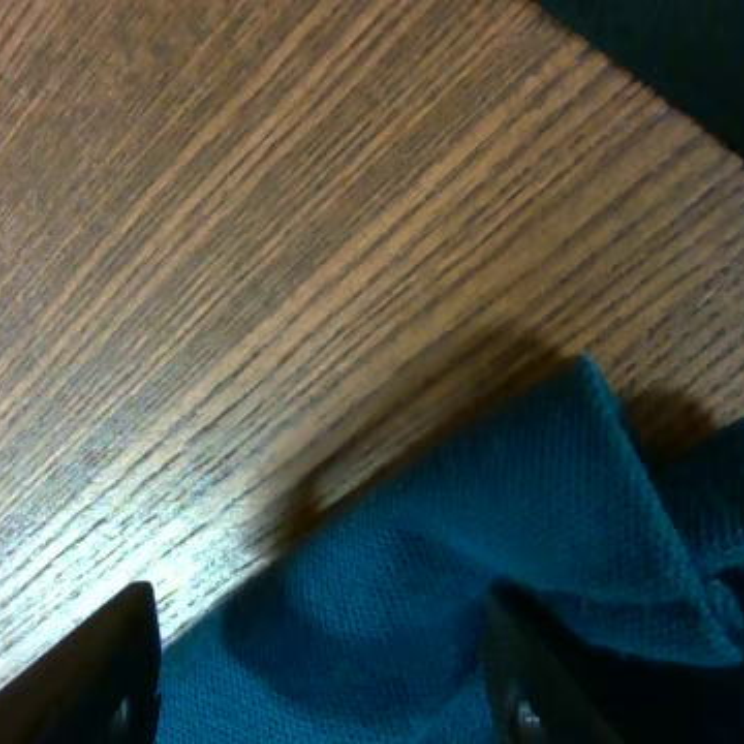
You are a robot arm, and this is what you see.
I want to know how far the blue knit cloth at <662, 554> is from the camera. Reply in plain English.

8.1 cm or so.

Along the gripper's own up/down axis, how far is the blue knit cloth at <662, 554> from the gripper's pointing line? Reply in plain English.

A correction of 1.7 cm up.

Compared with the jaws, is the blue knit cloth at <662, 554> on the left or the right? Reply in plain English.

Easy: right.

